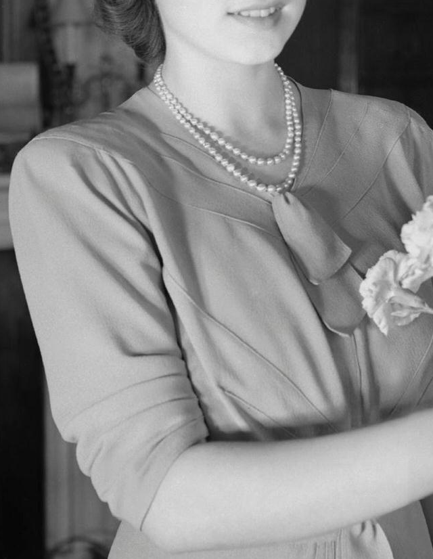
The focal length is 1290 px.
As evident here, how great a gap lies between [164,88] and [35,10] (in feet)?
9.67

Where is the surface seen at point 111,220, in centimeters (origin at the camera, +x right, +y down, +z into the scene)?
(-10, -6, 124)

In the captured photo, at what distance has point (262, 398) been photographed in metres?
1.25

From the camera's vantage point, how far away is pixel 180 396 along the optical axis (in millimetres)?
1167

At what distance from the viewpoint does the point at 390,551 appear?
4.24 ft

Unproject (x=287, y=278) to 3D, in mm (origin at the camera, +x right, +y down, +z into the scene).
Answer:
(71, -1, 1297)

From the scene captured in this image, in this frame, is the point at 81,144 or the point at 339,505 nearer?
the point at 339,505

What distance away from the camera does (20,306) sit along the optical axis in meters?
4.25

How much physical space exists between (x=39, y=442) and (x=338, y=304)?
125 inches

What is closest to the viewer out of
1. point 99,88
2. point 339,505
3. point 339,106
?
point 339,505

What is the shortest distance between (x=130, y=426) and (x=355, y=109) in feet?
1.82

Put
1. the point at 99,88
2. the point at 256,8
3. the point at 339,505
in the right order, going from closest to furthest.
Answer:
the point at 339,505, the point at 256,8, the point at 99,88

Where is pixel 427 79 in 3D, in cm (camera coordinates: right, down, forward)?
(78, -74, 472)

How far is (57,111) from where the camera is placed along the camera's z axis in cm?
424

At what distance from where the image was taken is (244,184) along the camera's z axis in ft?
4.51

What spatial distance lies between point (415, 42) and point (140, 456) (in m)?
3.78

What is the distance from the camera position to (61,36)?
417cm

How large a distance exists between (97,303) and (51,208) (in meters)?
0.11

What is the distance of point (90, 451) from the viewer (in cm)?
117

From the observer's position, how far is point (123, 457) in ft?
3.74

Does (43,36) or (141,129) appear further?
(43,36)

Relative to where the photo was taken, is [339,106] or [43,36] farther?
[43,36]

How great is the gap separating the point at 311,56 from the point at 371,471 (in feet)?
11.8
